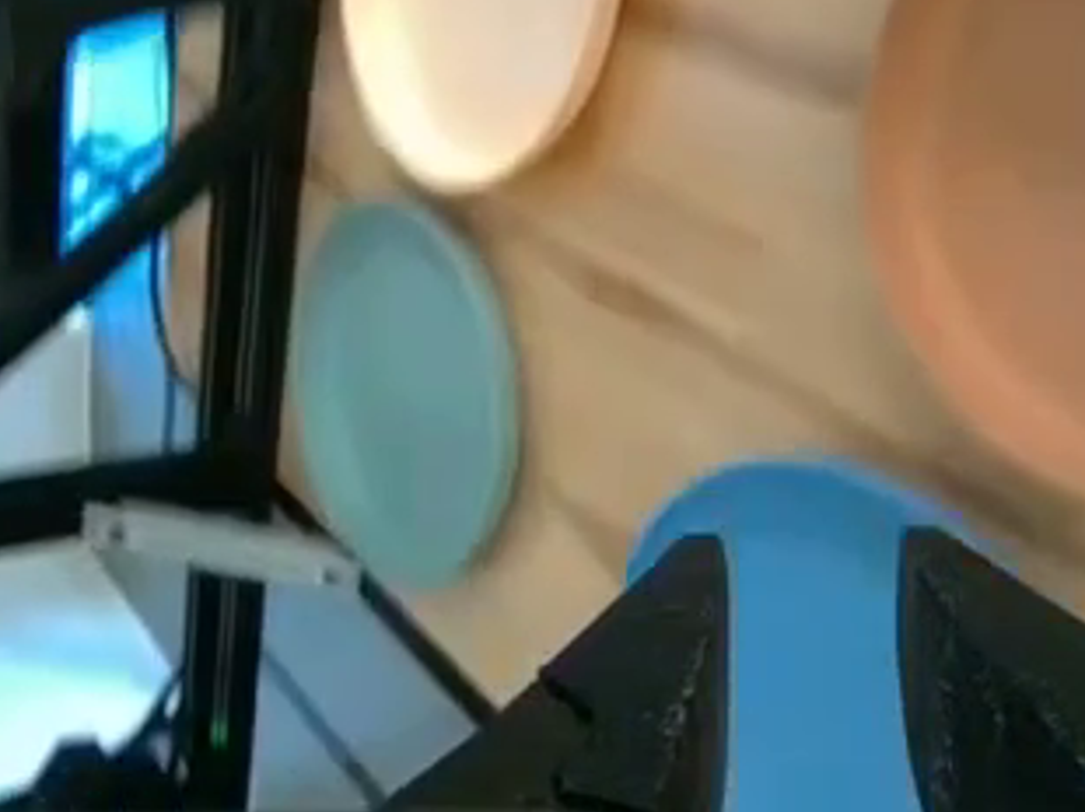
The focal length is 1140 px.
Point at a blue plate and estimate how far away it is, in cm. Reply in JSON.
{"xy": [407, 369], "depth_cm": 56.2}
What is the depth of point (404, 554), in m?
0.581
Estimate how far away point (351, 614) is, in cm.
63.9
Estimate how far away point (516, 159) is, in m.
0.461
